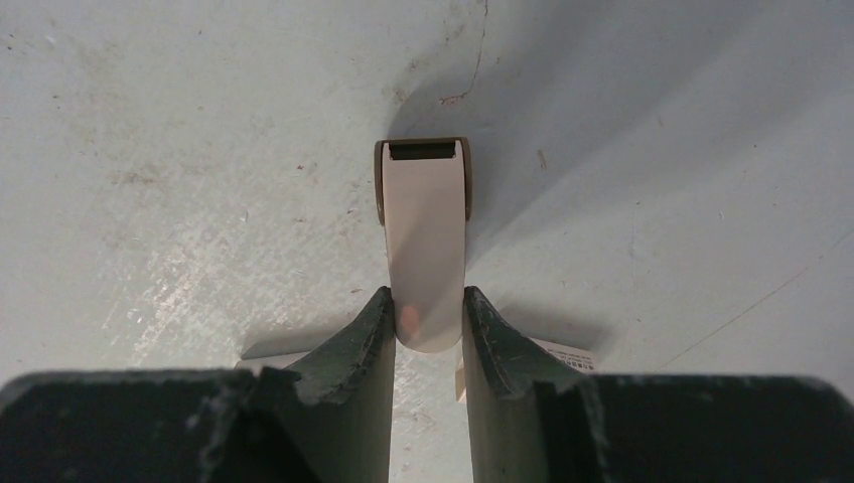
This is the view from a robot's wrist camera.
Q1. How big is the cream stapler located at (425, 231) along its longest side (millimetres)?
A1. Around 67 millimetres

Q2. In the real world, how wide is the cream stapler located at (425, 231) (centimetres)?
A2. Around 2.2 centimetres

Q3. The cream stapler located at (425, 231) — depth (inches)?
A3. Around 4.9 inches

